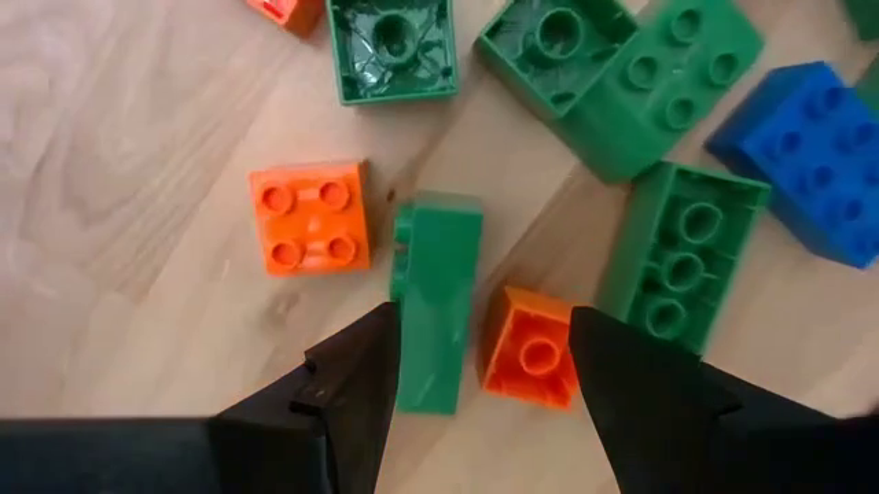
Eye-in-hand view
**Question:** If the picture were rotated 270 degrees clockwise, would the small green block at x=392, y=33 appear above or below the long green eight-stud brick at x=621, y=77?
**Answer:** below

**Question:** If the small orange block at x=309, y=194 and the long green eight-stud brick at x=621, y=77 got mixed up and traded places, where would the small orange block at x=309, y=194 sit relative to the long green eight-stud brick at x=621, y=77 afterward, left or right?
**Answer:** right

